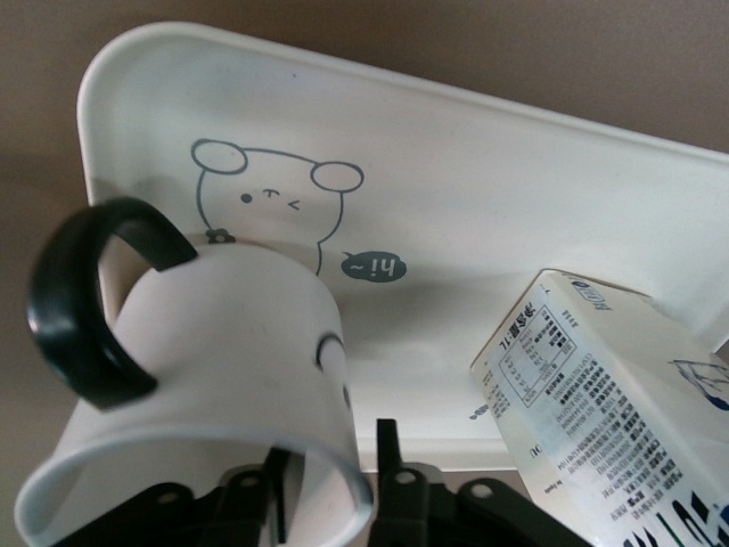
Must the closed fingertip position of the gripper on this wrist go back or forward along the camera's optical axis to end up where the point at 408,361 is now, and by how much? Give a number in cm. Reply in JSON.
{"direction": "forward", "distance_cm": 6.3}

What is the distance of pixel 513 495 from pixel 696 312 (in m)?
0.190

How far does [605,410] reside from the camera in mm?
162

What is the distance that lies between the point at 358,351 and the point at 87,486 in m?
0.120

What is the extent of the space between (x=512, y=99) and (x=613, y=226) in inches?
3.08

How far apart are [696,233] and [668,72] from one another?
0.265ft

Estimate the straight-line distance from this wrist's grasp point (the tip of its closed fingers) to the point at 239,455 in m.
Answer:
0.050

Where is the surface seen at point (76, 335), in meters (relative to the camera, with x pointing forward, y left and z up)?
(0.088, 0.058, -0.011)

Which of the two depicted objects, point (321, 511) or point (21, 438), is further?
point (21, 438)

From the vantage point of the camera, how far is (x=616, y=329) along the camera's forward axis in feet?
0.569

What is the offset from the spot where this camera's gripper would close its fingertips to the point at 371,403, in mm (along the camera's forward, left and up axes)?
(79, -12, -7)

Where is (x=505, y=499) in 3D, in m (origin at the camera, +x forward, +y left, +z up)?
(0.106, -0.033, -0.053)

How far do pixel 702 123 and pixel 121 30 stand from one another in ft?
0.670

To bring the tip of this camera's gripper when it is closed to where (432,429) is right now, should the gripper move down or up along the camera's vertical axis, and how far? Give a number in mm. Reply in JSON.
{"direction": "down", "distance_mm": 30}

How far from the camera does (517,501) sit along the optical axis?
0.344 feet

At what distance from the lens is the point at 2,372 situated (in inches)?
7.63

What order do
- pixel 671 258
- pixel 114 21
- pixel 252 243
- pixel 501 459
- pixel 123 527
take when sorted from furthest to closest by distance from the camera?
pixel 501 459 → pixel 671 258 → pixel 252 243 → pixel 114 21 → pixel 123 527

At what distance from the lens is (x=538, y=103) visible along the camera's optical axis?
0.507 feet

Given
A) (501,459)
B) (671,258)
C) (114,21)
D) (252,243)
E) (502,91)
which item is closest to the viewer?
(114,21)

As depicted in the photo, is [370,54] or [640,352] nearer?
[370,54]

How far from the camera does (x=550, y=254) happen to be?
196 millimetres

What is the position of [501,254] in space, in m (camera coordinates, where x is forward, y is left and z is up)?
(0.192, -0.058, 0.010)

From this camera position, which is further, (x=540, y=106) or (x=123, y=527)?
(x=540, y=106)

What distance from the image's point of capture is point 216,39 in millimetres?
126

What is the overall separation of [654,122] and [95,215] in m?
0.189

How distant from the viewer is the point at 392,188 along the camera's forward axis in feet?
0.545

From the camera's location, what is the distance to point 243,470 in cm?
12.4
